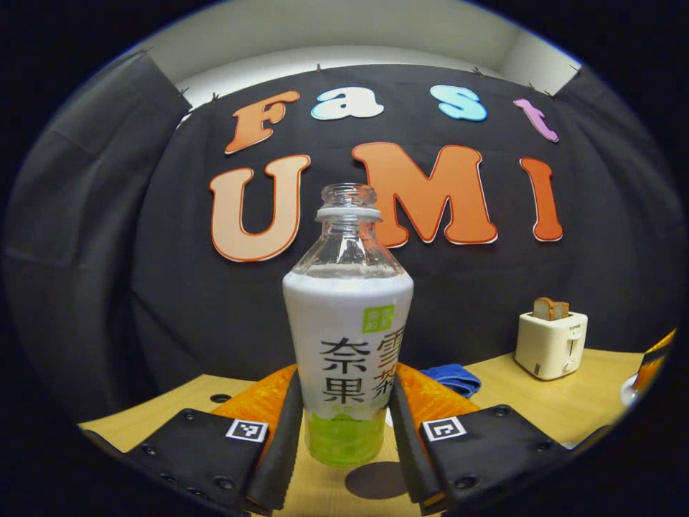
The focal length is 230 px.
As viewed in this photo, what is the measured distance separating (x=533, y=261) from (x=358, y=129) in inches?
25.03

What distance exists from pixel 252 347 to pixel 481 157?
2.723 feet

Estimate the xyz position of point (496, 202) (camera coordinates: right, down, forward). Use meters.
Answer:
(0.398, -0.167, 0.490)

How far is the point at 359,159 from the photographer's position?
0.509m

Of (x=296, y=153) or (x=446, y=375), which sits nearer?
(x=446, y=375)

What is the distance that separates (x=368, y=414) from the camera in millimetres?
94

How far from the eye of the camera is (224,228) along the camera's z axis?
50.9cm

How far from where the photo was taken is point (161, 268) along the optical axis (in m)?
0.504

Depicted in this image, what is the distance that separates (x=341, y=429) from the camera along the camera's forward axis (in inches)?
3.67

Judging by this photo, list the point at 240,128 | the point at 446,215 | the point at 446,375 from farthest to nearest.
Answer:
the point at 240,128 → the point at 446,215 → the point at 446,375

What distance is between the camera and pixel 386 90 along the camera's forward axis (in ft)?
1.911

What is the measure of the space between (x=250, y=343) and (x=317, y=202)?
0.410 meters

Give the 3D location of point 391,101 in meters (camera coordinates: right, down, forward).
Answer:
(0.153, -0.576, 0.566)

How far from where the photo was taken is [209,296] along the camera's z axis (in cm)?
48.5

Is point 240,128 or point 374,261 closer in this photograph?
point 374,261

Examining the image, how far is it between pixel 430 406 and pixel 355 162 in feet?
1.812

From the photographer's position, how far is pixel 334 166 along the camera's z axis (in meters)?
0.517

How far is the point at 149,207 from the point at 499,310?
45.39 inches

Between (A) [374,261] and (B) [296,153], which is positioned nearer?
(A) [374,261]

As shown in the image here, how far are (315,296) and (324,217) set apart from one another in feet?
0.123

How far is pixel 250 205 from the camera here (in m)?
0.522

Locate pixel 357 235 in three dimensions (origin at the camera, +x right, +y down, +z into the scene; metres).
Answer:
(0.005, -0.010, 0.092)

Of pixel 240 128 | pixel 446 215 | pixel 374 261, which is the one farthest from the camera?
pixel 240 128
